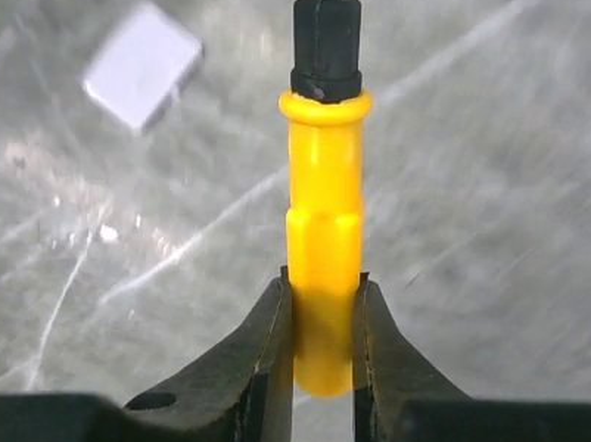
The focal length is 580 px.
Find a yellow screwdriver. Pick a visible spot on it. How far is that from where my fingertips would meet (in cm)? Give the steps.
Where the fingertips would meet: pixel (325, 294), depth ≈ 14.9 cm
Yellow screwdriver: pixel (326, 106), depth ≈ 11.2 cm
Forward = object depth − fingertip depth = 11.2 − 14.9 = -3.7 cm
Right of the fingertips ≈ 0.2 cm
Down from the fingertips ≈ -4.1 cm
Straight-line distance = √(forward² + right² + down²) = √((-3.7)² + 0.2² + (-4.1)²) = 5.5 cm
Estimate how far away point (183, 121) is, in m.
0.263
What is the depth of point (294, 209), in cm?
12.4
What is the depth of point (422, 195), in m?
0.267
